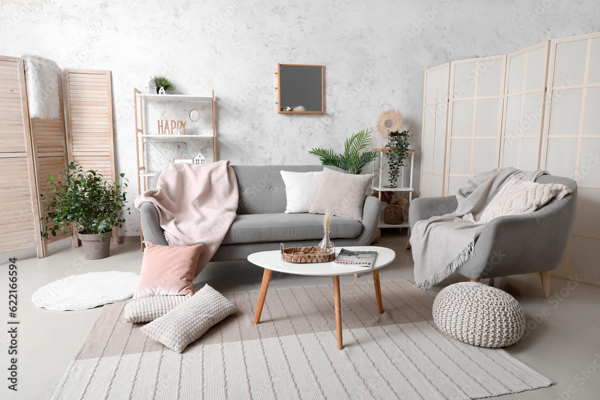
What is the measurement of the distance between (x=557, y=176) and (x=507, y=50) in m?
2.44

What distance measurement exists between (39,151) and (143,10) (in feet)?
5.45

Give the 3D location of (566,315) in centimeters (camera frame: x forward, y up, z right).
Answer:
(233, -70, 162)

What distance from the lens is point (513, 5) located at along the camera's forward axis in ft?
14.2

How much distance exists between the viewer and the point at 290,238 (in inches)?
114

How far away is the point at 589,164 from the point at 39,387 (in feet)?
11.6

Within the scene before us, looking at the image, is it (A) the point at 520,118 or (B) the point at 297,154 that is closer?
(A) the point at 520,118

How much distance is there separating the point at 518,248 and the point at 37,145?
3.94 metres

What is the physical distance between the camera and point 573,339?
2.04 meters

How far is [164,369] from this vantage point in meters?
1.73

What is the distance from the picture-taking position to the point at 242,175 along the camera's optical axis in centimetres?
338

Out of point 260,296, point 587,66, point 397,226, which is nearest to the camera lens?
point 260,296

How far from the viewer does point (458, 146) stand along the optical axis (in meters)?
3.76

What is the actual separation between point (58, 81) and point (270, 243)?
266 cm

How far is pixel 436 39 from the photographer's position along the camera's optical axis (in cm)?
433

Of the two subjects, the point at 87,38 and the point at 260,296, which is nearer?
the point at 260,296

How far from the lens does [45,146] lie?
356cm

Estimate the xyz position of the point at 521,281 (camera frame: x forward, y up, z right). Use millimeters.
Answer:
(2921, -626, 1688)

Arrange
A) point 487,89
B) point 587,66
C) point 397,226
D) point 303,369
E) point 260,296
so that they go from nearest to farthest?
point 303,369 < point 260,296 < point 587,66 < point 487,89 < point 397,226

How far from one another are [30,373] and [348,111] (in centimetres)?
356

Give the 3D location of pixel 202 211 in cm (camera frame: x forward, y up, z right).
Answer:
(303, -9, -77)

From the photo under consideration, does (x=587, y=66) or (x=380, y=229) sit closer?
(x=587, y=66)

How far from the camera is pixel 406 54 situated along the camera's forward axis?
4304mm
